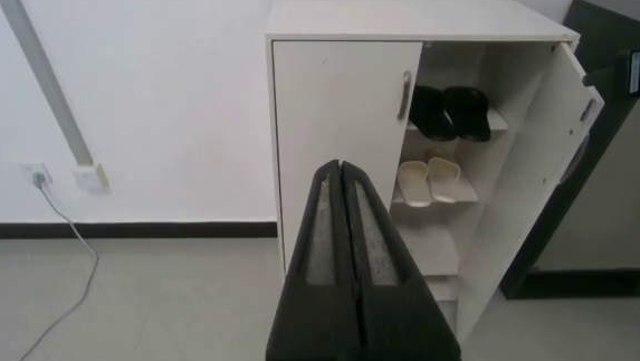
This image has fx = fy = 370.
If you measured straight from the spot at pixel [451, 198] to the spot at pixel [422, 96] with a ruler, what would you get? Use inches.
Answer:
That's roughly 11.6 inches.
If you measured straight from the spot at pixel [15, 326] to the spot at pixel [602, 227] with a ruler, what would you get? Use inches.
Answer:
That's roughly 70.0 inches.
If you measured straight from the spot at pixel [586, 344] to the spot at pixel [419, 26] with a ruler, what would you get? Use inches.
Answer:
That's roughly 44.2 inches.
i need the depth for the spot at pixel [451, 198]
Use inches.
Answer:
Looks like 40.4 inches.
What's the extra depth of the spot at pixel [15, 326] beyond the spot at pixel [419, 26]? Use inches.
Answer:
My estimate is 16.4 inches.
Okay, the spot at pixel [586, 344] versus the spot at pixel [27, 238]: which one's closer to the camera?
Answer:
The closer one is the spot at pixel [586, 344].
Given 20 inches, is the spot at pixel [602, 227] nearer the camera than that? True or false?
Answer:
false
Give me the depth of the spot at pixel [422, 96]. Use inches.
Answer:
36.9 inches from the camera.
